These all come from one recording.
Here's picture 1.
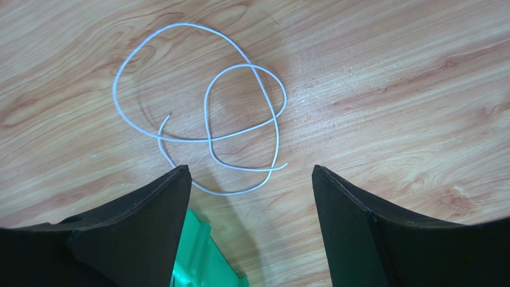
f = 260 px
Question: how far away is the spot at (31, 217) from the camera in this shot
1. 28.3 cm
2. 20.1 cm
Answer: 1. 28.3 cm

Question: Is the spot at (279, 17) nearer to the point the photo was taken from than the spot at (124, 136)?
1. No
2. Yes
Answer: 2. Yes

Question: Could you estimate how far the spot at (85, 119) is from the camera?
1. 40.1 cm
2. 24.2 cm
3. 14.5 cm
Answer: 2. 24.2 cm

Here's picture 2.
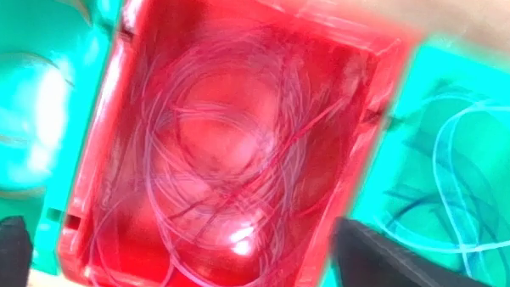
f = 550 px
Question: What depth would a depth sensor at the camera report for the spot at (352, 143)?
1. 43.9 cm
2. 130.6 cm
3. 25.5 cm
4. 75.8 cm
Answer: 3. 25.5 cm

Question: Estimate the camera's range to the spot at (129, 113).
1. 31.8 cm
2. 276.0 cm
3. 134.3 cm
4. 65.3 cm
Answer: 1. 31.8 cm

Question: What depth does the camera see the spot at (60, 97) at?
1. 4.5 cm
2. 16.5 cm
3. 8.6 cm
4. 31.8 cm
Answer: 4. 31.8 cm

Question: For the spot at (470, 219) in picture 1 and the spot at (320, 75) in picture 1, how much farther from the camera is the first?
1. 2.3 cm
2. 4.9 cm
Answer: 2. 4.9 cm

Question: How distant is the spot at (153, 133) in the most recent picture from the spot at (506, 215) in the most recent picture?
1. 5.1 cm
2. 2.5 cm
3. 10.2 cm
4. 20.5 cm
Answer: 4. 20.5 cm

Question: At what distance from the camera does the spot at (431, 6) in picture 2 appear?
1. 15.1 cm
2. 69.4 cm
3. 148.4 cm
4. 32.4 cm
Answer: 4. 32.4 cm

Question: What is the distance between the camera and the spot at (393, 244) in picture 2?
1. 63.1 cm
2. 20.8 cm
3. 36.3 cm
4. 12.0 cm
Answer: 4. 12.0 cm

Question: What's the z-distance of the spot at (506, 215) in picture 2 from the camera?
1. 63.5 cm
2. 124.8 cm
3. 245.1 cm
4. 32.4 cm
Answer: 4. 32.4 cm

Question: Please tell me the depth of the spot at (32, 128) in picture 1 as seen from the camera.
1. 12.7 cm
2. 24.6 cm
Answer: 2. 24.6 cm

